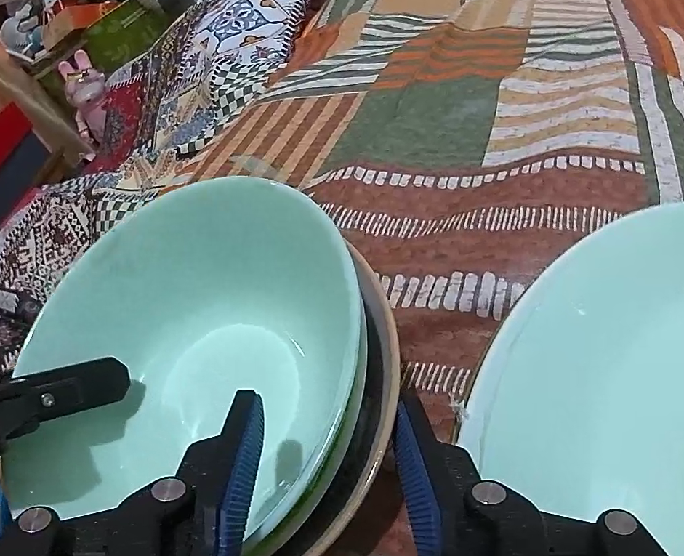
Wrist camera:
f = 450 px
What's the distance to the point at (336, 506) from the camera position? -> Its depth is about 4.0 inches.
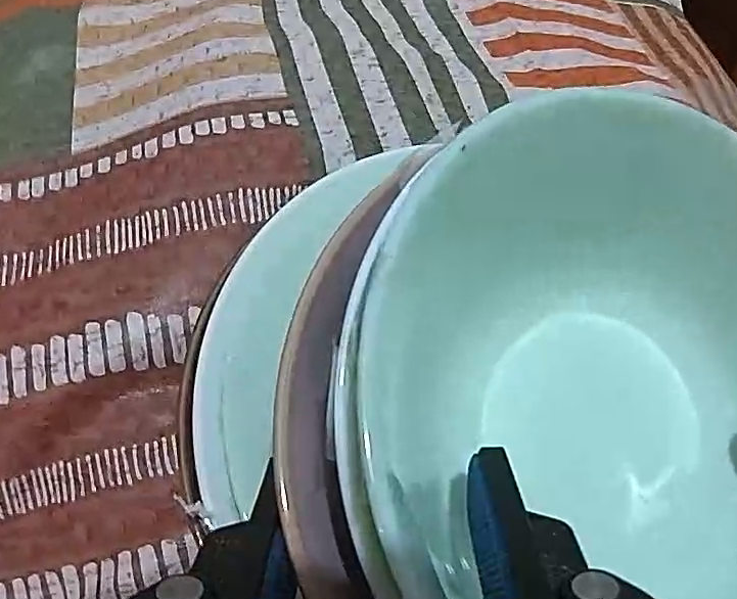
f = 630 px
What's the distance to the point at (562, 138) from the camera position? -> Its depth is about 5.1 inches.
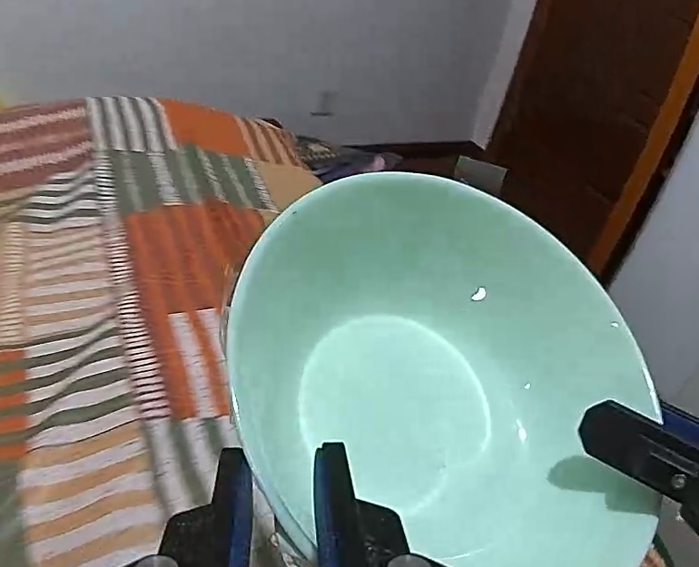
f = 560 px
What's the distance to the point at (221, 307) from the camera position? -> Its depth is about 17.4 inches.
